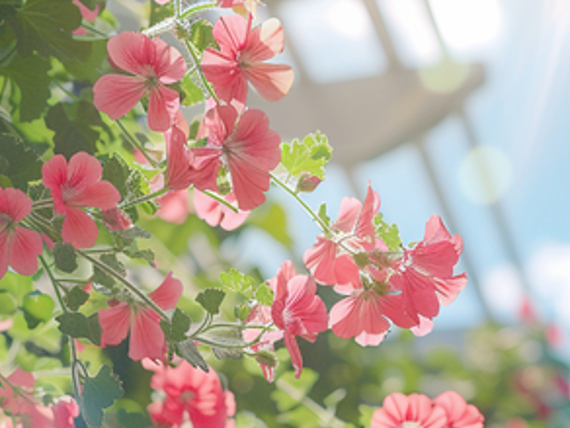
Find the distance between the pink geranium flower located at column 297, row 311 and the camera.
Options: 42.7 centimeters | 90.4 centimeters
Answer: 42.7 centimeters
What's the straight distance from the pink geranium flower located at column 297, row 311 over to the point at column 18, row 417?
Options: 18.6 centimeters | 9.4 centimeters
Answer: 18.6 centimeters
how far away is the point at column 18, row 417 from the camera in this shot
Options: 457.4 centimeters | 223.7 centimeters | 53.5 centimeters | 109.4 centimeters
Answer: 53.5 centimeters
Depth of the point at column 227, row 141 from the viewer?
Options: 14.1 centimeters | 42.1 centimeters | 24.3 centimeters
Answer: 42.1 centimeters
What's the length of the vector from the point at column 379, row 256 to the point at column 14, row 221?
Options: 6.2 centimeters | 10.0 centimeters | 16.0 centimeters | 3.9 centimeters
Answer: 16.0 centimeters
